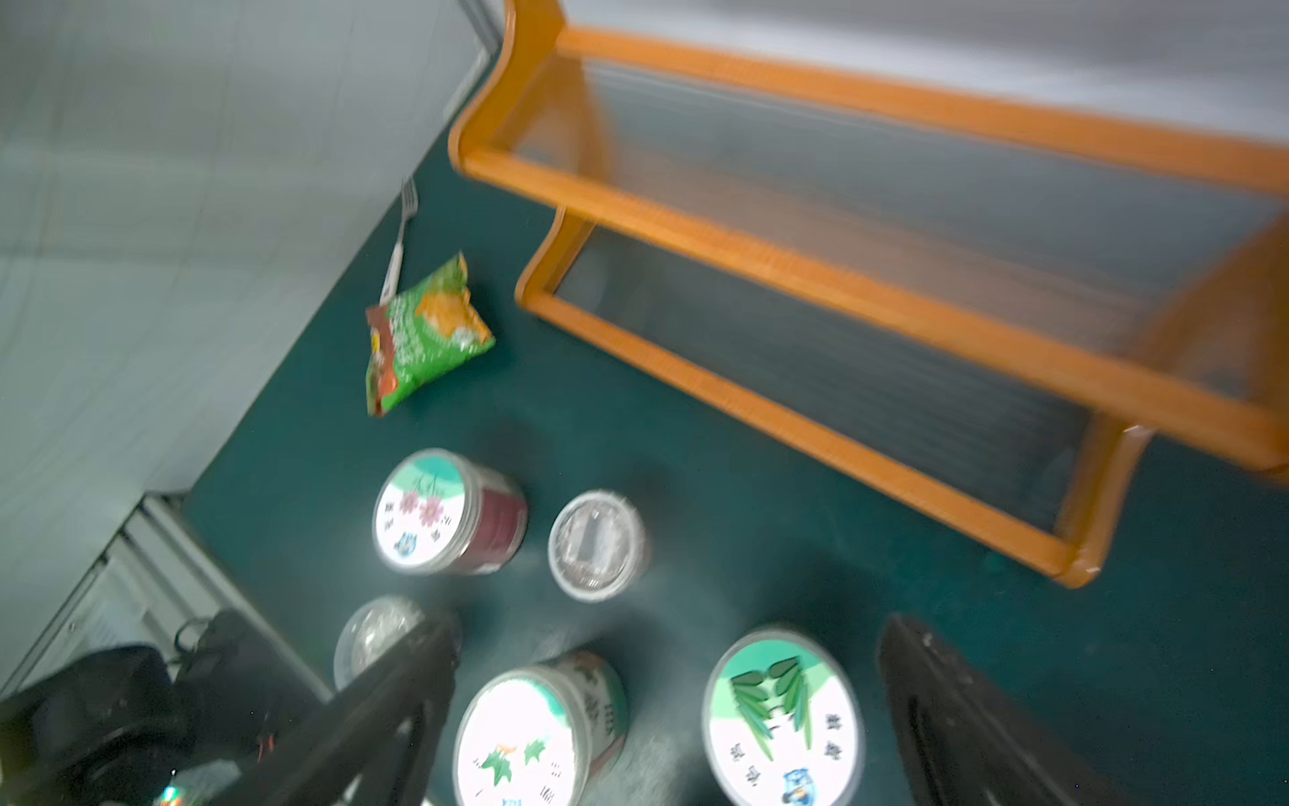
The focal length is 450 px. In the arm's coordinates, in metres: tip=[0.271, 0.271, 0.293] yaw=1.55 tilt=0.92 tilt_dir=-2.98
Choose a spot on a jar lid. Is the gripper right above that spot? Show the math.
Jar lid: pixel (781, 712)
Going straight down, the gripper lands at: (748, 628)
Gap right in the image ~ 0.021 m
Gap up in the image ~ -0.037 m
Image right, in the arm's axes = (cos(yaw), sin(yaw)) = (cos(1.55), sin(1.55)) = (0.021, 1.000)
Image up, in the arm's axes = (-sin(yaw), cos(yaw)) = (-1.000, 0.021)
Move = gap right * image right + gap up * image up = 0.021 * (0.021, 1.000) + (-0.037) * (-1.000, 0.021) = (0.037, 0.020) m
New position = tip + move = (0.271, 0.271) + (0.037, 0.020) = (0.308, 0.291) m
Distance to move = sqrt(0.037**2 + 0.020**2) = 0.042 m
Lined up (within 0.02 m)? 0.042 >= 0.02, so no
